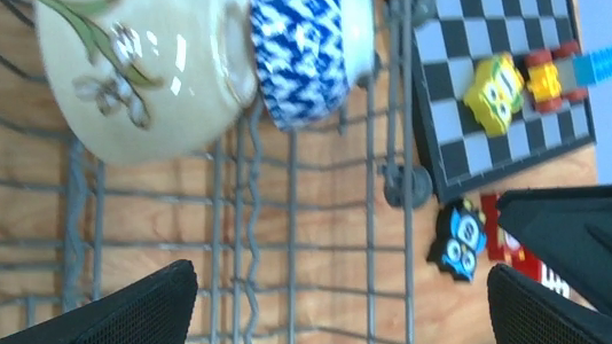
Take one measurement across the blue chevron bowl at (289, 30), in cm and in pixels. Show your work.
Physical size ≈ 4.8 cm
Endpoints: (251, 30), (341, 31)
Size in the image = √((341 − 251)² + (31 − 30)²) = 90 px
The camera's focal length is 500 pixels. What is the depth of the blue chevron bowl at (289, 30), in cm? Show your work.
Distance = focal length × physical size ÷ size in the image = 500 × 4.8 ÷ 90 = 26.7 cm
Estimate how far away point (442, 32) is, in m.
0.443
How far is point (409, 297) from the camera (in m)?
0.292
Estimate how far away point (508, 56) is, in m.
0.474
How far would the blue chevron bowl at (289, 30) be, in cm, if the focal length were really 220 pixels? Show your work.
Distance = focal length × physical size ÷ size in the image = 220 × 4.8 ÷ 90 = 11.7 cm
